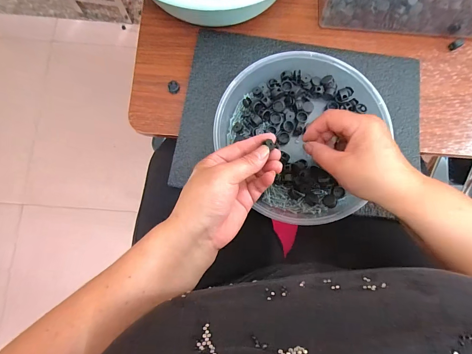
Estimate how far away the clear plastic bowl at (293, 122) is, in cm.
37.9
